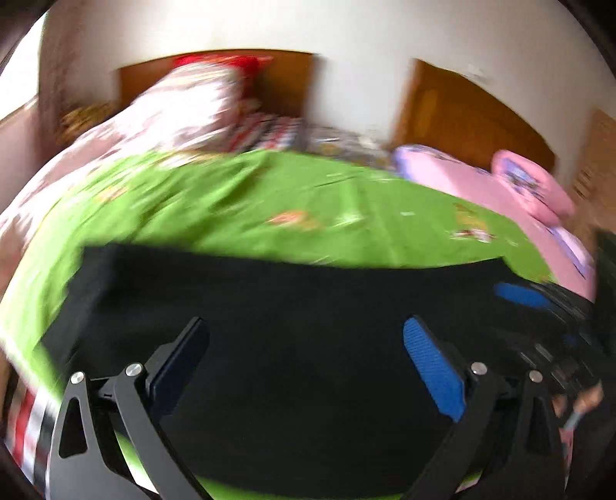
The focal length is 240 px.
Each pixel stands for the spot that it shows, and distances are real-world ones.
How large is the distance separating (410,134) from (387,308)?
4.885ft

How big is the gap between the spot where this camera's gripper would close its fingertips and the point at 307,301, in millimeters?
92

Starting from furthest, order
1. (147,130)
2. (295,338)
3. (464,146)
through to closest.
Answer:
(464,146) → (147,130) → (295,338)

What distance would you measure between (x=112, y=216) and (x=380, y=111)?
1624mm

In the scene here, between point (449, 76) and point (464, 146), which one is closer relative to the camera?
point (449, 76)

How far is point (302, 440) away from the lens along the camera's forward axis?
5.32 inches

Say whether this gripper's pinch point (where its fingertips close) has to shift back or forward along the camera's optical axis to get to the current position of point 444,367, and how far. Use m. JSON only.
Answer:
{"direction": "back", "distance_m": 0.061}

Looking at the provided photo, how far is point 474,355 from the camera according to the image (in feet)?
0.696

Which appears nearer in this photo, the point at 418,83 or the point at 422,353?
the point at 422,353

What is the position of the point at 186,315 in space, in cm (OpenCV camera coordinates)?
(-10.2, 5.2, 17.9)

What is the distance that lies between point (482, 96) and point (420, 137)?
660 millimetres

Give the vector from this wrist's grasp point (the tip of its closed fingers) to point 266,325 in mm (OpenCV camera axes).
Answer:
(-35, 26, 66)

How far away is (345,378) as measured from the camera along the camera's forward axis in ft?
0.591

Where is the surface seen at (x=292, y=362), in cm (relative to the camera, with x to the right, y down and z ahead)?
(-1.2, 8.8, 18.1)

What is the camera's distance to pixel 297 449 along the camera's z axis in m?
0.129

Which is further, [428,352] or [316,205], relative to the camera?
[316,205]

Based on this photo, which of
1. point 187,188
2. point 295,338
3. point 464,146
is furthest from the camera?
point 464,146

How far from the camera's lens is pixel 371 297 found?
0.246 metres

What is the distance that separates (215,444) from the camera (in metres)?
0.120

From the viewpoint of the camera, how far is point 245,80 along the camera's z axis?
1.040 m

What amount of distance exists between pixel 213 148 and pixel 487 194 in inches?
53.20

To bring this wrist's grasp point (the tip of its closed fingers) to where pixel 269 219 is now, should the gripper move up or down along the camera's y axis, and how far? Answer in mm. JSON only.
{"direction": "up", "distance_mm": 83}

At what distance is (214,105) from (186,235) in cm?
92.9

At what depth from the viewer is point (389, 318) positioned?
0.234 m

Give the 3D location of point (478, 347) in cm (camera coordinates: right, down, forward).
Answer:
(21.1, 11.3, 22.1)

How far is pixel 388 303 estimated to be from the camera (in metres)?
0.246

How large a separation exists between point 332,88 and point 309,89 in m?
0.148
